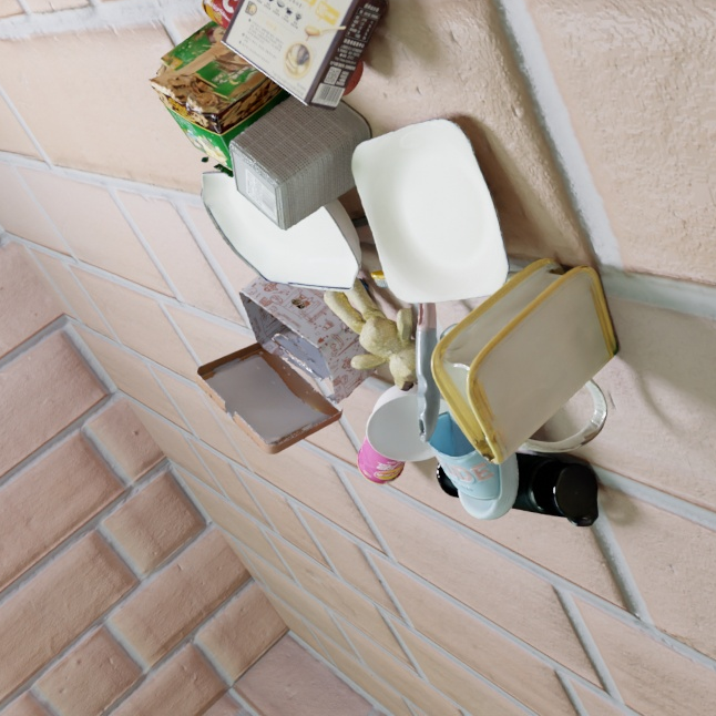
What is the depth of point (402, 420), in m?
1.242
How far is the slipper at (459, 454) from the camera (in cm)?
110.3
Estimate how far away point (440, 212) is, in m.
0.910
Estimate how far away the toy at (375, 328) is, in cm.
121.0
